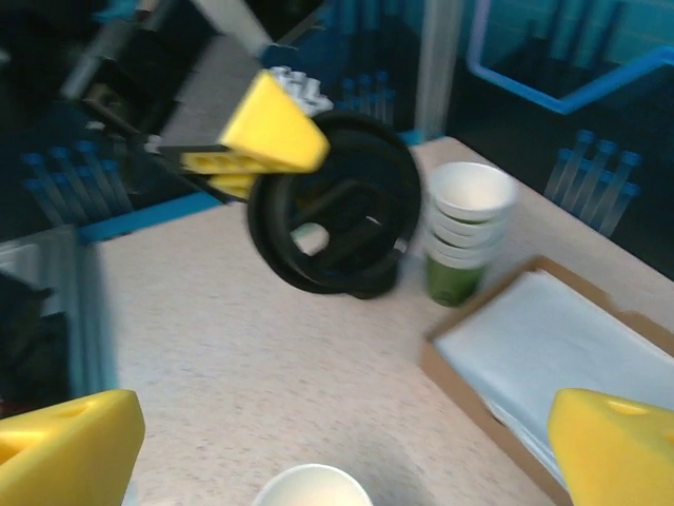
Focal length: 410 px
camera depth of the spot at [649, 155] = 54 cm.
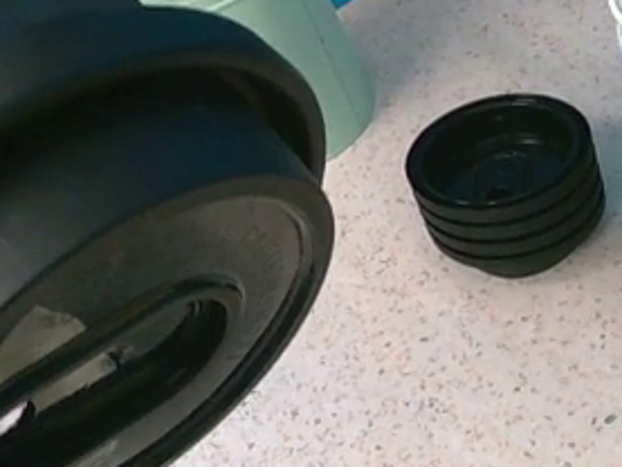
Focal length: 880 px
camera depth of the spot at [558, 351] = 44 cm.
